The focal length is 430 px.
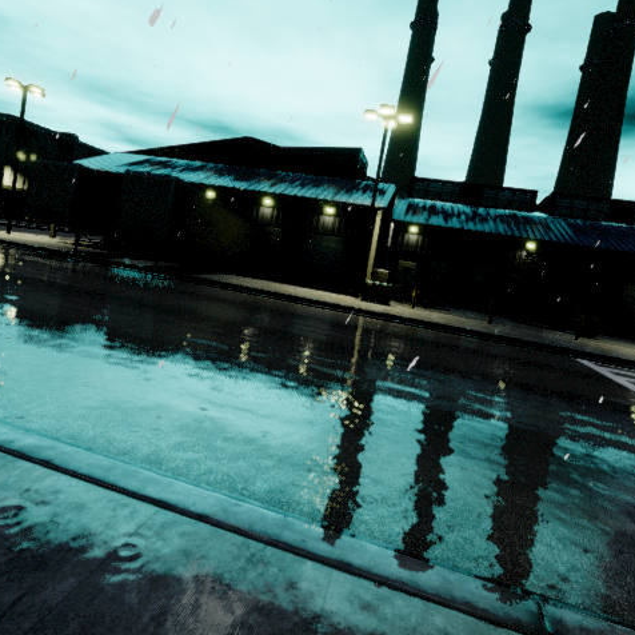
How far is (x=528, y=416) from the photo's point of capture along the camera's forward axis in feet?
25.8

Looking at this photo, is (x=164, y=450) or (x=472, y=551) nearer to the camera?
(x=472, y=551)

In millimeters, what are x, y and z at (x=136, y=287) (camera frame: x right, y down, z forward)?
(-6602, -1144, 15278)

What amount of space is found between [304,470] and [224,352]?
14.5 feet

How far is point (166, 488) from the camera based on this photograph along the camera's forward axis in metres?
3.28

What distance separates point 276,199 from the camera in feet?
108

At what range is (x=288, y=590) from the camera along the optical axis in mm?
2605

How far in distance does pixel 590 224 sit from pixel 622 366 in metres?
21.5

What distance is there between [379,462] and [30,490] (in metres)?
3.40

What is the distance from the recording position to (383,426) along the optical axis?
6.16 m

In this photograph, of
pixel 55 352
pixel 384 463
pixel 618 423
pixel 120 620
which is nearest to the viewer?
pixel 120 620

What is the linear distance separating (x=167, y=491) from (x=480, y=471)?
370cm

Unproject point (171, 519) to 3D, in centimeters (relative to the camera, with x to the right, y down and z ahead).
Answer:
(-100, 136, 300)

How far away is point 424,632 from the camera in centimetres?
250

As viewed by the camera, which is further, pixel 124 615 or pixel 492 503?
pixel 492 503

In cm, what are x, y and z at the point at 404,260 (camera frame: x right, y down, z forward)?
(752, -506, 3700)

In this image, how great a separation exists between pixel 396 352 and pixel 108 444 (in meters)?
8.38

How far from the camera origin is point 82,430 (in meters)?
4.50

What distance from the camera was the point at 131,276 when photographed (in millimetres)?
18133

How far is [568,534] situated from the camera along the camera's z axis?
4.29 metres

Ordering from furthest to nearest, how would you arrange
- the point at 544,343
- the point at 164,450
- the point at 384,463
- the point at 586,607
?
the point at 544,343, the point at 384,463, the point at 164,450, the point at 586,607

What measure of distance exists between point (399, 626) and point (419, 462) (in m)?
2.82
